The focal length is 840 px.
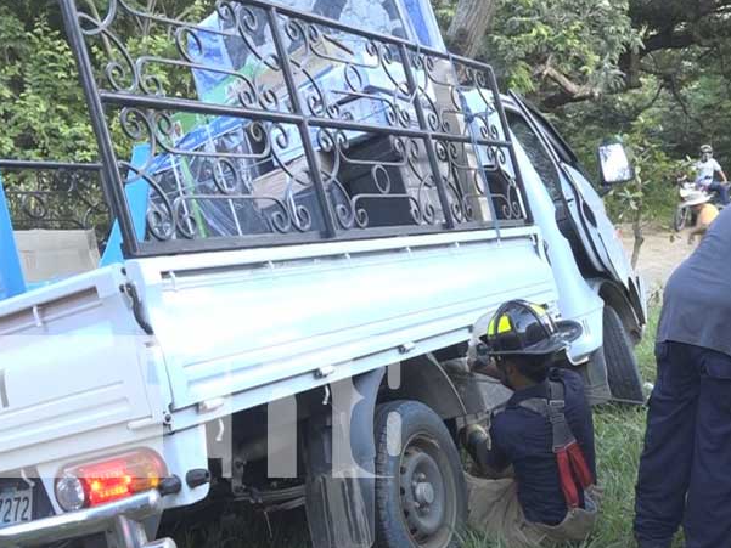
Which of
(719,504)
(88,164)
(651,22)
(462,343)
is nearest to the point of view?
(719,504)

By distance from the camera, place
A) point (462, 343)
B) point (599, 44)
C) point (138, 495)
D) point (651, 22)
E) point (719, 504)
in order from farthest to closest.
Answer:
point (651, 22) > point (599, 44) > point (462, 343) > point (719, 504) > point (138, 495)

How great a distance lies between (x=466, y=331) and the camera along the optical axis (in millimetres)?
3699

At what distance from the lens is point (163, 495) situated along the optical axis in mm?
2266

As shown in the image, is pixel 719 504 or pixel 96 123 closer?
pixel 96 123

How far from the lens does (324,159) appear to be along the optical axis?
428 centimetres

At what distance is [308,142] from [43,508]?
1.56 meters

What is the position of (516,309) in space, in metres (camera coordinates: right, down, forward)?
(0.62, 0.15, 3.44)

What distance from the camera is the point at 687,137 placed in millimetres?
21419

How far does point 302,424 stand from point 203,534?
3.63 ft

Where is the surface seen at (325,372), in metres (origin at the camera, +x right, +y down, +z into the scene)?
(-0.13, 0.33, 2.82)

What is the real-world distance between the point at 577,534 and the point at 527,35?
9.52m

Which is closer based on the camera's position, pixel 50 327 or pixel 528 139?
pixel 50 327

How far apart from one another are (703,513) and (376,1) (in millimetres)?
3525

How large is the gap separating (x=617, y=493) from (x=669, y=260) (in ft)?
41.8

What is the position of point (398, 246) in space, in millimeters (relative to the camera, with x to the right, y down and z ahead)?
(134, -114, 3432)

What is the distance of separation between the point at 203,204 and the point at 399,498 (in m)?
2.25

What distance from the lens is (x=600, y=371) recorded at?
5.16 metres

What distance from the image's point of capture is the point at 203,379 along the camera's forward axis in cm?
236

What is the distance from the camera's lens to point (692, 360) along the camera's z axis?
320cm

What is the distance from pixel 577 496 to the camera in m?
3.35

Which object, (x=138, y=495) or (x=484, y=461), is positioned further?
(x=484, y=461)

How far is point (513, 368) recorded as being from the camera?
3434 millimetres
